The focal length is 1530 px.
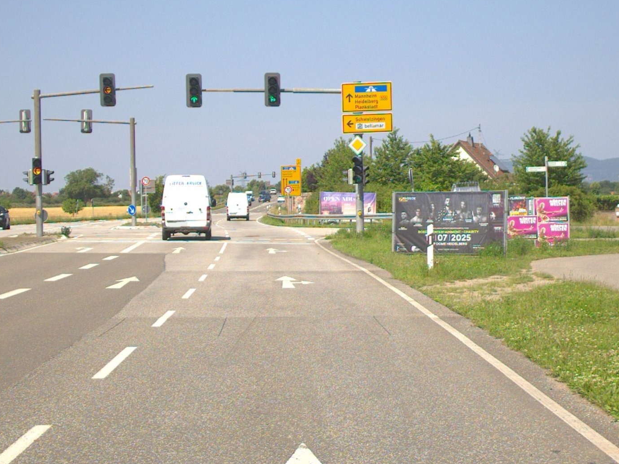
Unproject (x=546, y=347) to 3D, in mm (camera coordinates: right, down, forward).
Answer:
(2382, 1148, 15360)

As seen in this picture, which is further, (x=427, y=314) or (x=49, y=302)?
(x=49, y=302)

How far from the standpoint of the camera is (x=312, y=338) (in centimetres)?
1764

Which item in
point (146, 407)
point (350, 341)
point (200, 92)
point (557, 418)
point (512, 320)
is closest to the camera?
point (557, 418)

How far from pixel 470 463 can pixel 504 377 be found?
14.8 ft

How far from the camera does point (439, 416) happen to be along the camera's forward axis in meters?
11.0

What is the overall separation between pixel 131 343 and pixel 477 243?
87.0ft

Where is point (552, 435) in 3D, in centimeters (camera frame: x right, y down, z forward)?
(158, 132, 995)

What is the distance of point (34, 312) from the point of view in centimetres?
2201

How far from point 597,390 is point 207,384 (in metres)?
3.30

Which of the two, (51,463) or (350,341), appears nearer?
(51,463)

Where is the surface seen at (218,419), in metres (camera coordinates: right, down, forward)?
(-0.65, 1.33, 10.96)

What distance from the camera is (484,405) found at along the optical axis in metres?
11.6

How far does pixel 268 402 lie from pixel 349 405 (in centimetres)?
66

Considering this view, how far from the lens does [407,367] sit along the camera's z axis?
47.3ft

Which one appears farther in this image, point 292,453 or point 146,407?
point 146,407

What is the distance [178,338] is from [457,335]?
326 cm

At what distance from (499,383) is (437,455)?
3.70 meters

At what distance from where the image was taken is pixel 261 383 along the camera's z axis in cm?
1307

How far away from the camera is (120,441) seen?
32.5ft

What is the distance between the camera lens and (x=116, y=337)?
17866 millimetres

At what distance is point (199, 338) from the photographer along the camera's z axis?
1776 centimetres

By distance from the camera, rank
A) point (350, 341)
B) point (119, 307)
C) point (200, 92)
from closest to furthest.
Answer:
1. point (350, 341)
2. point (119, 307)
3. point (200, 92)
